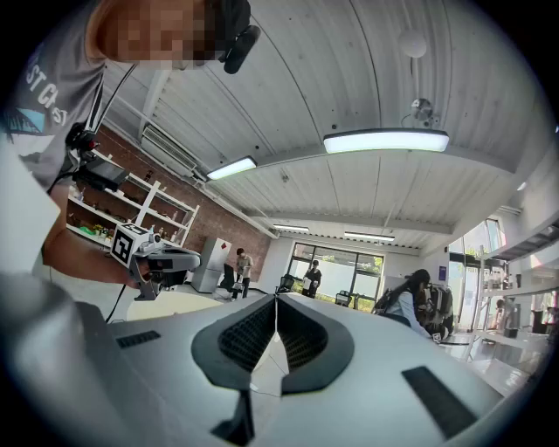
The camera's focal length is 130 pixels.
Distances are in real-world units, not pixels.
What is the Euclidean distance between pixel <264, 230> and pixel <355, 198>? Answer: Approx. 3.72 m
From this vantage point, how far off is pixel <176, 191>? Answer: Approx. 2.88 m
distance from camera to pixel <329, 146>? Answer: Approx. 1.13 m
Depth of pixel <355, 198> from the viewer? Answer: Approx. 2.29 m
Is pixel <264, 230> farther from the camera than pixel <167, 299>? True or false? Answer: True
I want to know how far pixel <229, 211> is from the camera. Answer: Approx. 4.34 m
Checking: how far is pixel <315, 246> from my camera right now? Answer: Approx. 5.26 m
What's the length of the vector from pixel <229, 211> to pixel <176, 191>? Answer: Approx. 1.79 m
